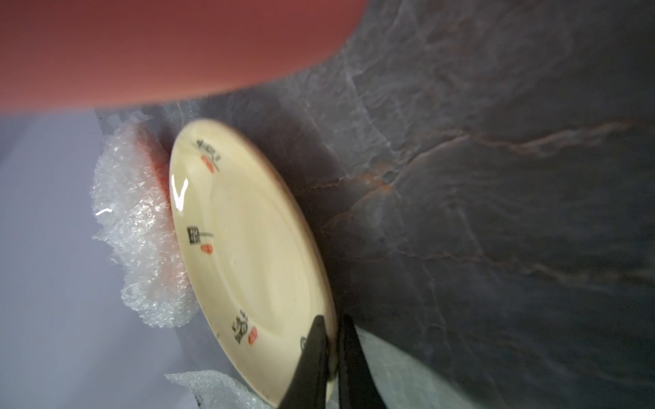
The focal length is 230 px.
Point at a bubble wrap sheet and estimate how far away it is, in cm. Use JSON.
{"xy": [130, 176], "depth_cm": 17.2}
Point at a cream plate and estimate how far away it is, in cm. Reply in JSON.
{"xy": [253, 263], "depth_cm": 13.9}
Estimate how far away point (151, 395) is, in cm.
54.6
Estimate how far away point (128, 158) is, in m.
0.173
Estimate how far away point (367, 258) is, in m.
0.087
